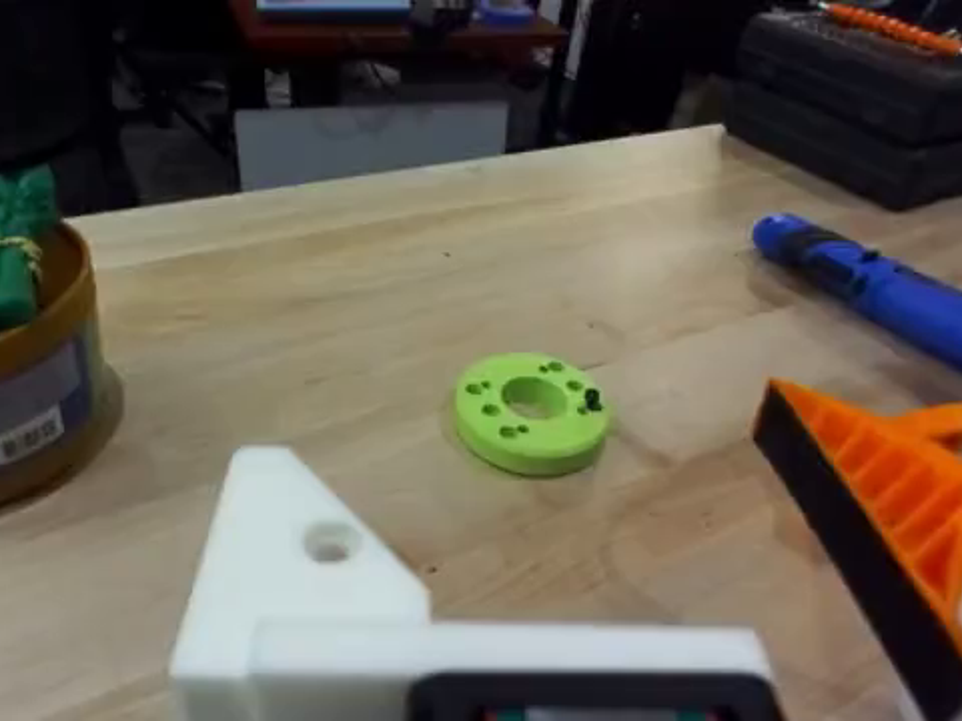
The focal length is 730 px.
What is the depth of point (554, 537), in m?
0.366
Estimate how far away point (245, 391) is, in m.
0.434
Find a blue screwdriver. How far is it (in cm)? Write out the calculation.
Position in the image: (894, 299)
Endpoints: (878, 323), (907, 264)
Apparent size = √((907 - 878)² + (323 - 264)²) = 66 px
Actual size ≈ 4.6 cm
Depth = focal length × actual size / apparent size = 730 × 4.6 / 66 = 50.9 cm
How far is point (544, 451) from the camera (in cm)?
38.6
